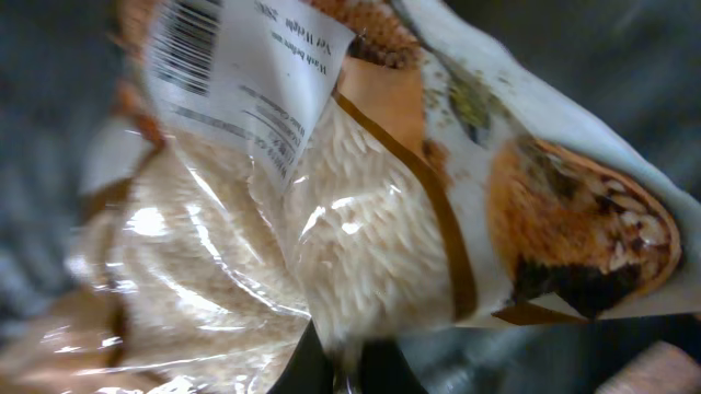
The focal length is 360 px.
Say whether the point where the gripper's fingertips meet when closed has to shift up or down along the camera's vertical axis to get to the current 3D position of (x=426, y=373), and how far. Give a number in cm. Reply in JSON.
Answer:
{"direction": "down", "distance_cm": 2.4}

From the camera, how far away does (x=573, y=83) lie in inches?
3.76

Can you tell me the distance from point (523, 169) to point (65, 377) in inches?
6.51

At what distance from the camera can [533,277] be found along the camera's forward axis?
95 mm

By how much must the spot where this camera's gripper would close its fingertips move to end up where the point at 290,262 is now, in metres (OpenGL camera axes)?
(-0.016, 0.015, -0.007)

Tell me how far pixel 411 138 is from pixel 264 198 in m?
0.045

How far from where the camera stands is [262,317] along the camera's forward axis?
0.363ft

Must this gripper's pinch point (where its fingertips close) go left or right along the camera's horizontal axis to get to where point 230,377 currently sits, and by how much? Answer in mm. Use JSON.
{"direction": "left", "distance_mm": 40}

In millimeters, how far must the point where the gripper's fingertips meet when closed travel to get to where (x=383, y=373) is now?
34

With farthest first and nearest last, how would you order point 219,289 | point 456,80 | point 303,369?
point 219,289
point 456,80
point 303,369

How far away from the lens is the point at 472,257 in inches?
3.70

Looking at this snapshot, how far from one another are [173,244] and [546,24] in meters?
0.125

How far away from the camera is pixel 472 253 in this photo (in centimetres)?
9.4

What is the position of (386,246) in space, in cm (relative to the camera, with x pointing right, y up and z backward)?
(0.9, -1.3, -9.1)

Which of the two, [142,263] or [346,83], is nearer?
[346,83]

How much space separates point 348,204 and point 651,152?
0.085 metres

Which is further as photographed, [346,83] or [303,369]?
[346,83]

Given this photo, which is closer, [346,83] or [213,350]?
[346,83]

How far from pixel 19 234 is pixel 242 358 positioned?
0.316ft

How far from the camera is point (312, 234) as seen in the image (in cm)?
9.8

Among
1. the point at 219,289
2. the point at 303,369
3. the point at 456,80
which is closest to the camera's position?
the point at 303,369

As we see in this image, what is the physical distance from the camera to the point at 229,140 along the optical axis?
102 millimetres

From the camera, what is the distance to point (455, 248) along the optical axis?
93 millimetres

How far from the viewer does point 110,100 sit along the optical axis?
0.114 m

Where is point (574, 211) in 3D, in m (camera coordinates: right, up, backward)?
(0.057, -0.004, -0.091)

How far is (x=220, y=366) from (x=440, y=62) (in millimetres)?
115

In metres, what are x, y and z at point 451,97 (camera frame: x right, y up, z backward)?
(0.025, 0.025, -0.089)
